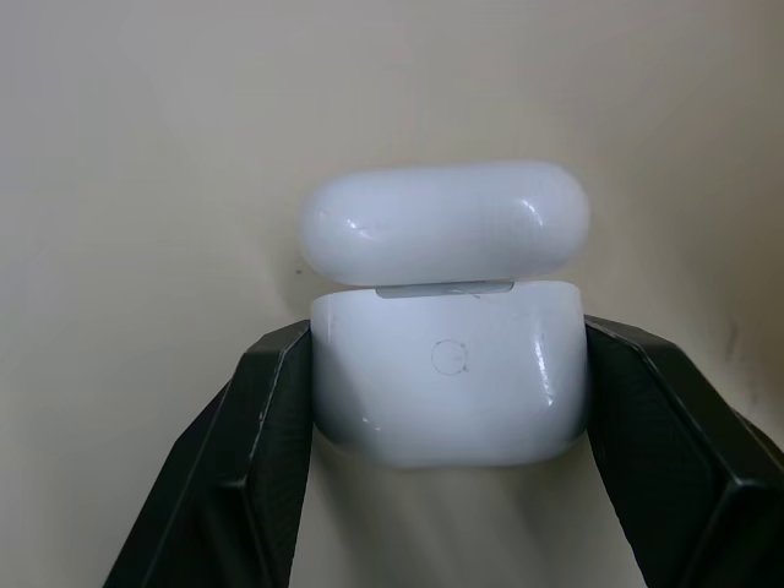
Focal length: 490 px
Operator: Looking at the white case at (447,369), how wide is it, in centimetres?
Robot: Around 4.8 centimetres across.
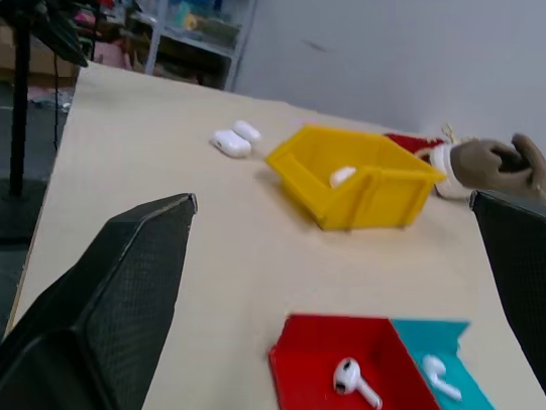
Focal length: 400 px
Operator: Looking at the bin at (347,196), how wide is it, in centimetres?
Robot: Around 18.9 centimetres across.
